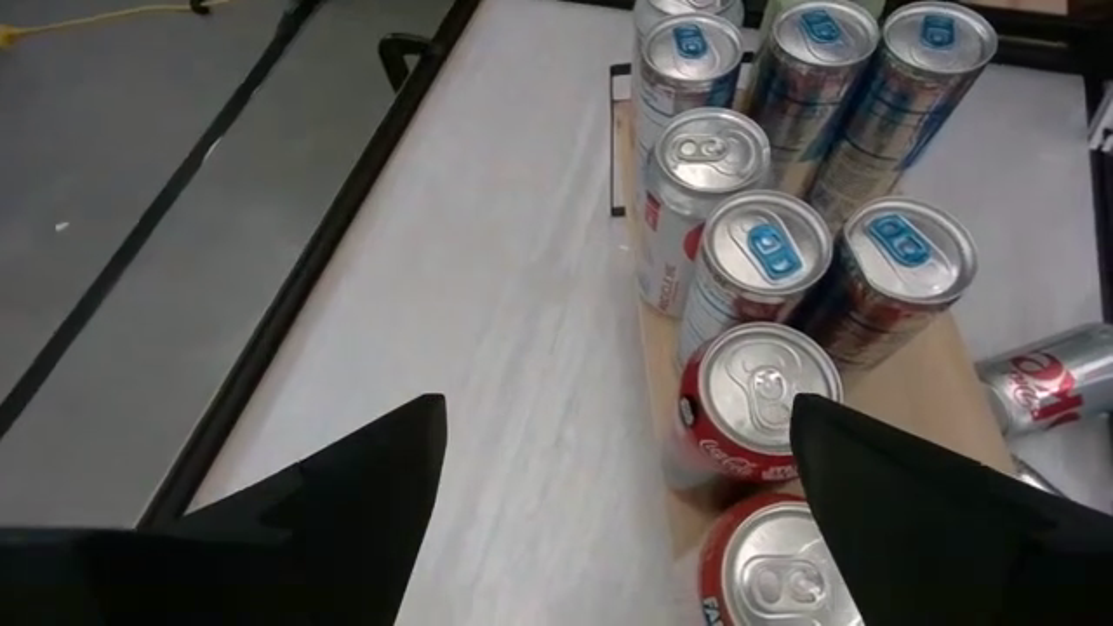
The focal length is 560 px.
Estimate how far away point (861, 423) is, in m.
0.089
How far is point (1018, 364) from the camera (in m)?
0.425
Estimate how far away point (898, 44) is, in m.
0.277
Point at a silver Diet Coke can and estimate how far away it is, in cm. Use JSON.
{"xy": [1049, 381], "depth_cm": 41.2}
